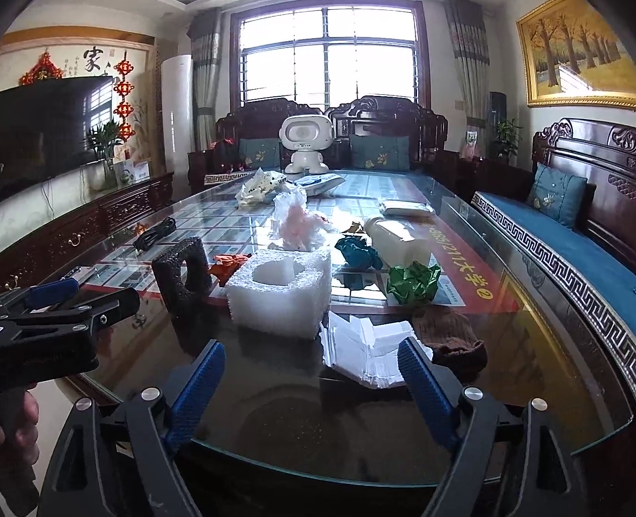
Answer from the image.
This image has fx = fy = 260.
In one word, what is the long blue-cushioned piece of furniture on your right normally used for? Sitting
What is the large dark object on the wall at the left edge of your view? It is a flat-screen television.
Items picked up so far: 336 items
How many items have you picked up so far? 336 items
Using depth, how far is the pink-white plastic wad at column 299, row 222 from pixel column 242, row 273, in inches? 6.2 inches
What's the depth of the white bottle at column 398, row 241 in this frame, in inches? 12.7 inches
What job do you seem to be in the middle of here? Clearing clutter off a table
